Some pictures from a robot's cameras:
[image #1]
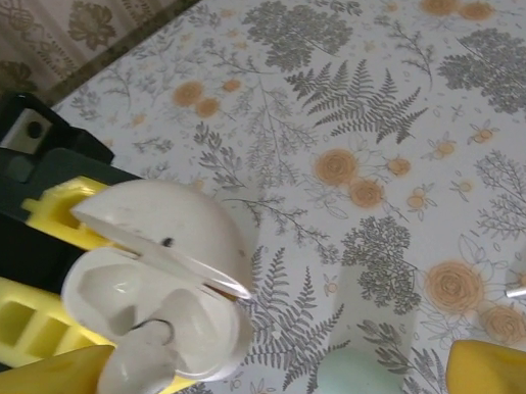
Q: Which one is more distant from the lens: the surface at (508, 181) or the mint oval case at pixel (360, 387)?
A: the surface at (508, 181)
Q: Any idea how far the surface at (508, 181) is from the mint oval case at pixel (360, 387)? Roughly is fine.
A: 0.21 meters
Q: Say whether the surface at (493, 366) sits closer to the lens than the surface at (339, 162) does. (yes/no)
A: yes
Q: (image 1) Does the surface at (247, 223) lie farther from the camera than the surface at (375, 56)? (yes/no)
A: no
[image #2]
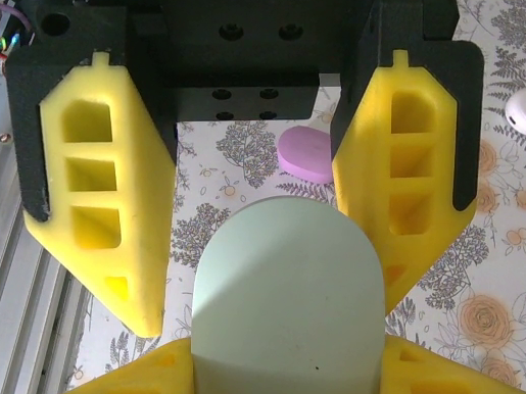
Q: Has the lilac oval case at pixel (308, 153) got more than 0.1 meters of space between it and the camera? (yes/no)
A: yes
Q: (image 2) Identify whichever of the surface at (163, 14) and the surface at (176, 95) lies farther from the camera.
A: the surface at (176, 95)
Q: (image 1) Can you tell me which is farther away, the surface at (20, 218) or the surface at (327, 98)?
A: the surface at (327, 98)
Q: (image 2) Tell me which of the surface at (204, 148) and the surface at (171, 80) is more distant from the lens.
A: the surface at (204, 148)
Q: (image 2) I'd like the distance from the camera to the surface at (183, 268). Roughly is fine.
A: 0.32 meters
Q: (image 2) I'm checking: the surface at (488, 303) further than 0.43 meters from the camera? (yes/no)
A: no
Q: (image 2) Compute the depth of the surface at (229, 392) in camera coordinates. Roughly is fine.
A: 0.08 meters
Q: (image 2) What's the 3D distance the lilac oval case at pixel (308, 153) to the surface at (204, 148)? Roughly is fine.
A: 0.09 meters
